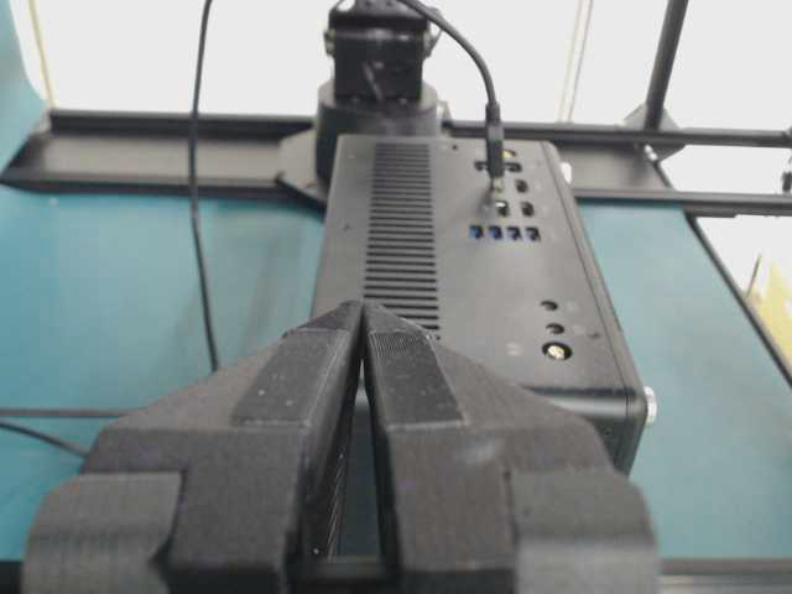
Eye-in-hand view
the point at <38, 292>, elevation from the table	0.0 centimetres
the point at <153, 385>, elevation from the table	0.0 centimetres
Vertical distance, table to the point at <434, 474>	32.3 centimetres
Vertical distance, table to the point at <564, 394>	19.3 centimetres
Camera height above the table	37.1 centimetres
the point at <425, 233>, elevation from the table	19.4 centimetres
